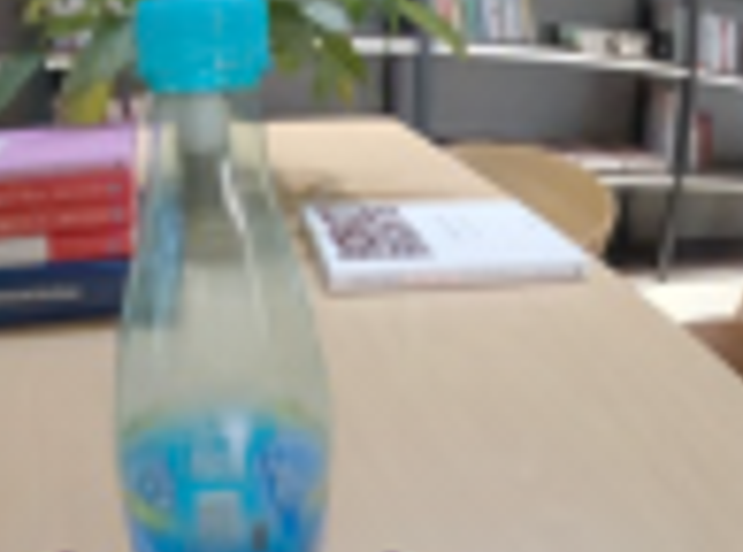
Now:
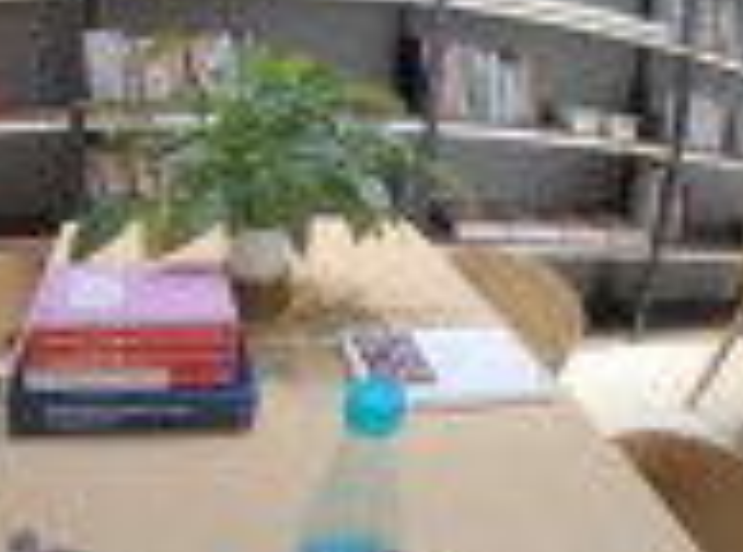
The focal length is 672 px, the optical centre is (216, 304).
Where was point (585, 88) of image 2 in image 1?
[588, 8]
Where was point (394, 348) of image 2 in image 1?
[372, 221]
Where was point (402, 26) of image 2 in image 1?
out of view
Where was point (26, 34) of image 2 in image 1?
out of view
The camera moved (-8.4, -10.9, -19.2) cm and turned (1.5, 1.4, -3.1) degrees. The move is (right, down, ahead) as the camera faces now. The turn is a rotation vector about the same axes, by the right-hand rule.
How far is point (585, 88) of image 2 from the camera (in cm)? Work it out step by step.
In image 1: (588, 8)
Lens distortion: too large to triangulate
Depth by eye ≈ 225.7 cm
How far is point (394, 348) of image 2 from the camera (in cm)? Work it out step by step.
In image 1: (372, 221)
Lens distortion: small
Corrected for the turn = (372, 221) rotated by (-1.5, -1.4, 3.1) degrees = (358, 247)
Disparity in y = 247 − 348 = -101 px
Pixels from centre = 247 − 304 = -57 px
Depth = (focal length × move down − pixels from centre × move ahead) ÷ disparity = (672 × (-10.9) − (-57) × (-19.2)) ÷ (-101) = (-7324.8 − 1094.4) ÷ (-101) = -8419.2 ÷ (-101) = 83.4 cm
